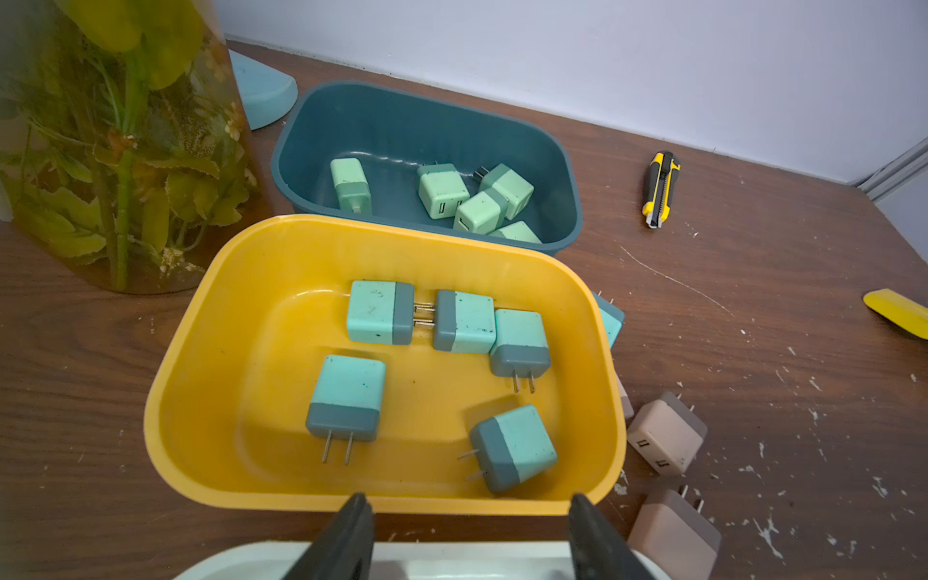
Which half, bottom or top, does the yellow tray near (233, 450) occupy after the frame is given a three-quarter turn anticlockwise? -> top
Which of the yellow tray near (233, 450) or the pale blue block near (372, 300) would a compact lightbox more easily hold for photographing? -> the pale blue block
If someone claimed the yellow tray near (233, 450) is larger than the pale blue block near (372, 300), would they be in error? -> no
